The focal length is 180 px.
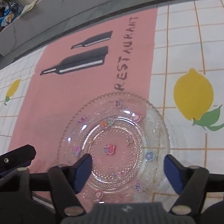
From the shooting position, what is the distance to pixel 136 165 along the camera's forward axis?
19.5 cm

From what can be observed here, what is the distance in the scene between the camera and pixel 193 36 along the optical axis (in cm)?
22.9

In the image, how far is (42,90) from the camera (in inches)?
14.06

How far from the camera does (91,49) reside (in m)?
0.326

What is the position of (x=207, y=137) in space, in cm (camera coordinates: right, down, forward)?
(9.7, 2.6, 16.9)

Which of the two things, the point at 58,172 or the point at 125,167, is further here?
the point at 125,167

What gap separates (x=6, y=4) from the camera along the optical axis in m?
1.496

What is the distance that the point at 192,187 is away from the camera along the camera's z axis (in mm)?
68

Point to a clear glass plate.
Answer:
(114, 143)

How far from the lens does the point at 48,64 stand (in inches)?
15.29

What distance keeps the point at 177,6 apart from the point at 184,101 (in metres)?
0.193

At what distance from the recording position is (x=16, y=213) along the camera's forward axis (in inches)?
1.99

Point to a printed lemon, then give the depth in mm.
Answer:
(193, 94), 195 mm

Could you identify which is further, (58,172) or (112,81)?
(112,81)

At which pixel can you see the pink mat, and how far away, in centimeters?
(92,77), 29.2 centimeters

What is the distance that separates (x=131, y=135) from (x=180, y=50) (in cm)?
13.3

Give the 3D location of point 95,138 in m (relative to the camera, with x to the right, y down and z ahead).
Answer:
(-0.022, 0.034, 0.237)

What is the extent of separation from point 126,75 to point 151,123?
85 mm

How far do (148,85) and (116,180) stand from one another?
0.124 meters
